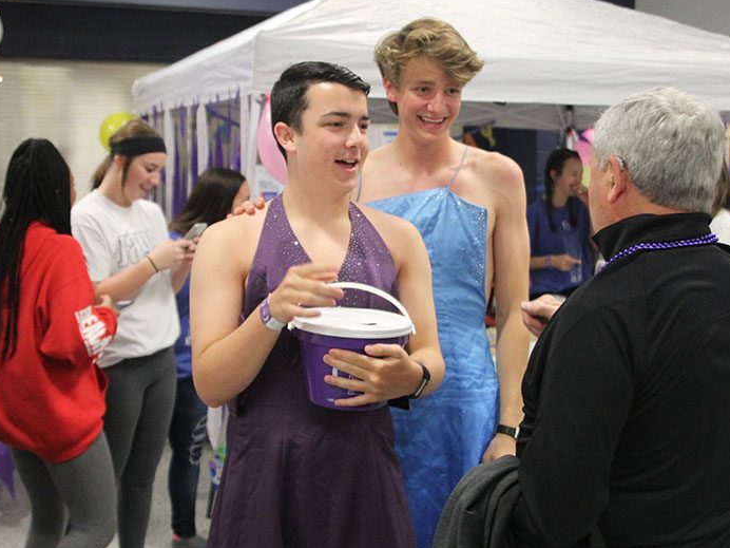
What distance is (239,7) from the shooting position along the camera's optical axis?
28.4 feet

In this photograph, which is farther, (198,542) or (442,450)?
(198,542)

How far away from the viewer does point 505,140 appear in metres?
9.99

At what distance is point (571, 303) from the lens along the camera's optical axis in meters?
1.38

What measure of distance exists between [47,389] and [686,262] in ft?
6.05

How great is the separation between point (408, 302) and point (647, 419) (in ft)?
1.92

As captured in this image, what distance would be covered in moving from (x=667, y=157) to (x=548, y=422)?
16.2 inches

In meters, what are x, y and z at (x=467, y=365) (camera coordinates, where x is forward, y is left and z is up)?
(2.14, -0.22, -0.20)

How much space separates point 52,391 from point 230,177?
4.99ft

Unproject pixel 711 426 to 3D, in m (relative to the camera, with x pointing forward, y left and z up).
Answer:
(1.37, -0.48, -0.21)

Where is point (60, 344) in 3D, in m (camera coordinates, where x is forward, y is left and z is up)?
(2.61, 0.81, -0.19)

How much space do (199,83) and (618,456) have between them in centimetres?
417

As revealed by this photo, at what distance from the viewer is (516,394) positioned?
7.12 feet

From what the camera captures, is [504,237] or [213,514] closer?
[213,514]

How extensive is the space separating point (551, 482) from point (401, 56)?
3.56 ft

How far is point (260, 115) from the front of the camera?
3907 mm

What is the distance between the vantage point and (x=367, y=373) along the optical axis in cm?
158

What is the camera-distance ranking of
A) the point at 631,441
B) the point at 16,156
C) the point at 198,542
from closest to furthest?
the point at 631,441 < the point at 16,156 < the point at 198,542

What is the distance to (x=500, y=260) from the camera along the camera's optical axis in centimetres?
225

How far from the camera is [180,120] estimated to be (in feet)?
20.1

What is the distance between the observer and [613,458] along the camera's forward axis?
4.52ft

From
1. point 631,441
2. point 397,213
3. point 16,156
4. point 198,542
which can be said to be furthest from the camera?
point 198,542

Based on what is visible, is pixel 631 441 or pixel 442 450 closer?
pixel 631 441
